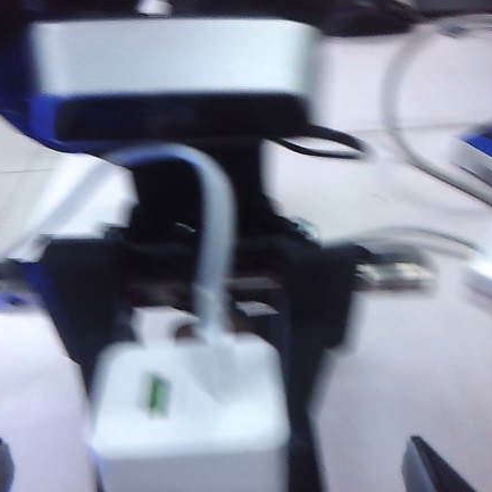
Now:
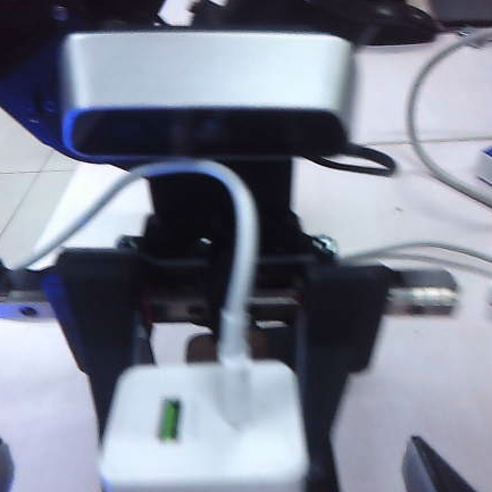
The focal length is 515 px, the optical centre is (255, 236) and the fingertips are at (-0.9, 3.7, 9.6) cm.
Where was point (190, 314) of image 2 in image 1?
[171, 296]
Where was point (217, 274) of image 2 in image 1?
[192, 253]
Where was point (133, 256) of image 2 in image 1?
[114, 242]
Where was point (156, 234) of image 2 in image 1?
[138, 223]
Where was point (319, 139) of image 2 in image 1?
[283, 120]
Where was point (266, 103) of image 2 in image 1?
[232, 87]
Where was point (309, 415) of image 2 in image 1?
[291, 389]
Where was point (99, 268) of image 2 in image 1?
[81, 255]
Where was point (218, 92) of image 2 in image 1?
[188, 77]
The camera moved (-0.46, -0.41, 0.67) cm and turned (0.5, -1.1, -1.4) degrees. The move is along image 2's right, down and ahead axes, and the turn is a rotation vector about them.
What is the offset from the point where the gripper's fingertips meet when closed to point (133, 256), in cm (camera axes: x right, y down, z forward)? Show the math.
Same point in image 1: (114, 242)
Lens distortion: small
Corrected for the turn = (114, 242) rotated by (-0.5, 1.1, 1.4) degrees = (124, 243)
Shift in y = 243 - 256 = -13 px
Pixels from centre = 243 - 236 = 7 px
Depth = (focal length * move down - pixels from centre * move ahead) / shift = (515 * (-0.41) - 7 * 0.67) / (-13) = (-211.15 - 4.69) / (-13) = -215.84 / (-13) = 16.6 cm
Right of the camera = (x - centre x) * depth / focal length = (133 - 255) * 16.6 / 515 = -3.9 cm
Down from the camera = (y - centre y) * depth / focal length = (256 - 236) * 16.6 / 515 = 0.6 cm
From the fingertips = (right, down, depth) - fingertips = (-3.9, 0.6, 16.6) - (-0.9, 3.7, 9.6) = (-3.0, -3.1, 7.0) cm
If I closed now, would that point be between the fingertips? no
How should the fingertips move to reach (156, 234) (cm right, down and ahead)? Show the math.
Same point in image 1: (138, 223)
Lens distortion: small
Corrected for the turn = (138, 223) rotated by (-0.5, 1.1, 1.4) degrees = (149, 225)
Shift in y = 225 - 234 = -9 px, too small to triangulate
Depth by eye: about 18.6 cm
Right of the camera = (x - centre x) * depth / focal length = (156 - 255) * 18.6 / 515 = -3.6 cm
Down from the camera = (y - centre y) * depth / focal length = (234 - 236) * 18.6 / 515 = -0.1 cm
From the fingertips = (right, down, depth) - fingertips = (-3.6, -0.1, 18.6) - (-0.9, 3.7, 9.6) = (-2.7, -3.8, 9.0) cm
If I closed now, would that point be between the fingertips? no
